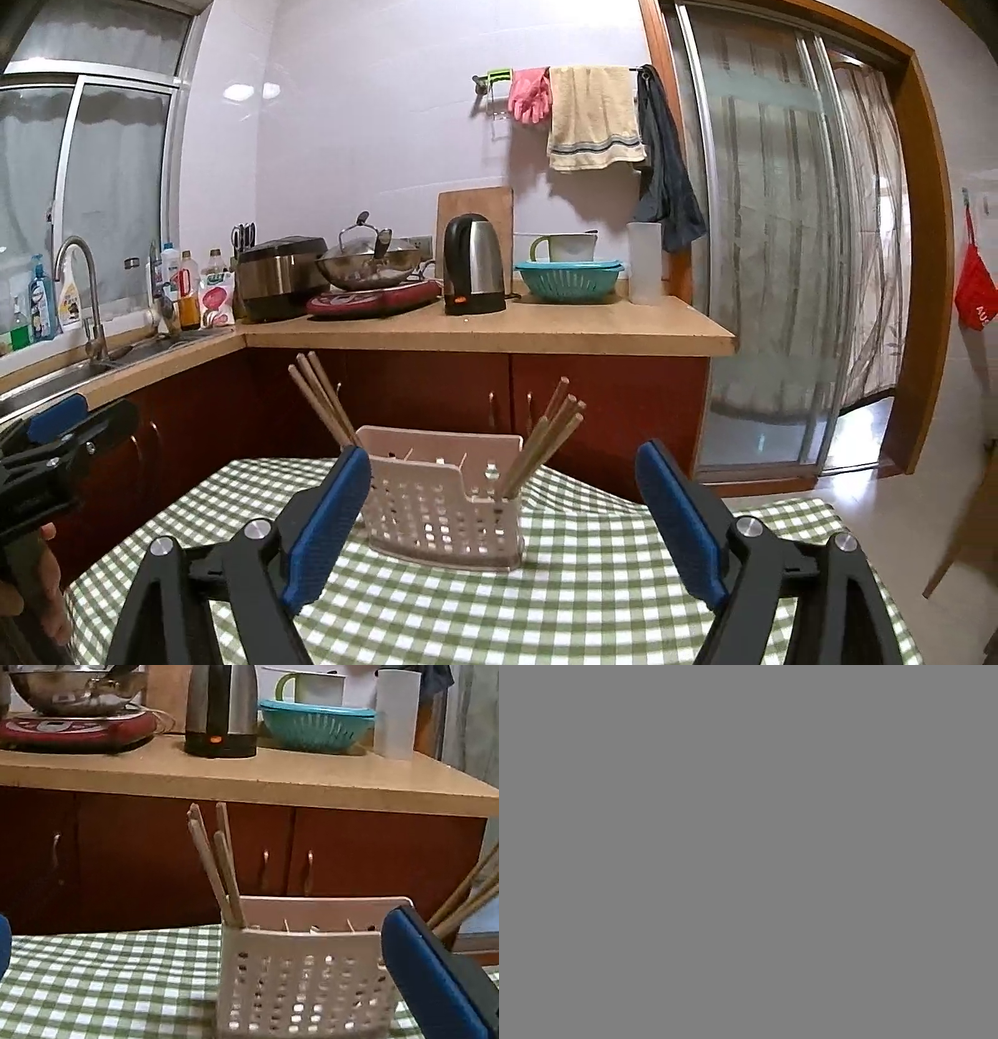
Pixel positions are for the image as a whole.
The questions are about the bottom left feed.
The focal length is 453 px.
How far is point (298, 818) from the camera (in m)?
0.725
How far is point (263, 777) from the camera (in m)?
0.730
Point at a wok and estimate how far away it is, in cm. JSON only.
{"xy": [78, 680], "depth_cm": 88.1}
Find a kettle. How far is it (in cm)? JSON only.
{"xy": [222, 699], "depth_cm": 84.2}
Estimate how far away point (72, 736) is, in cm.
83.8
